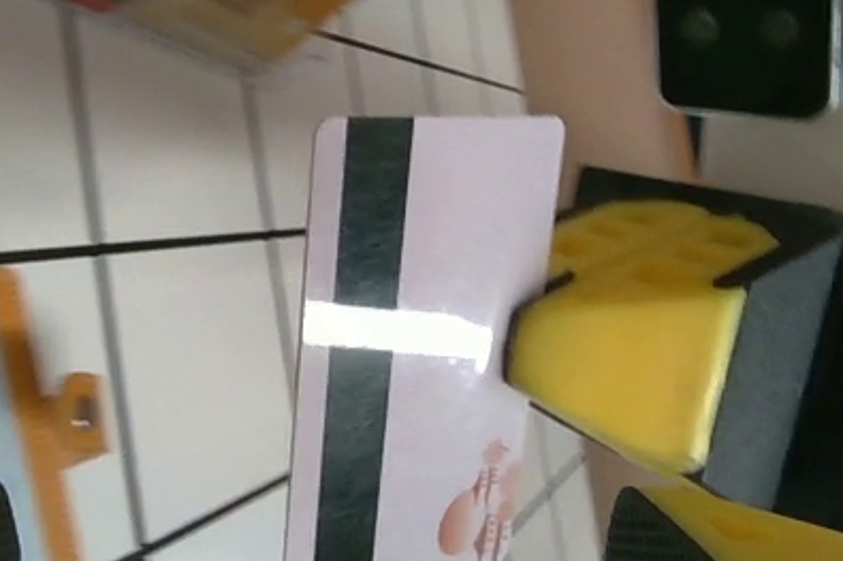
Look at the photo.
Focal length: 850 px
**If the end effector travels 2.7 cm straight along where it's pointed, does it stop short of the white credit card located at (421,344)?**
yes

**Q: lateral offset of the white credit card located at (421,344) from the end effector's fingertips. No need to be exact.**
About 2 cm right, I think.

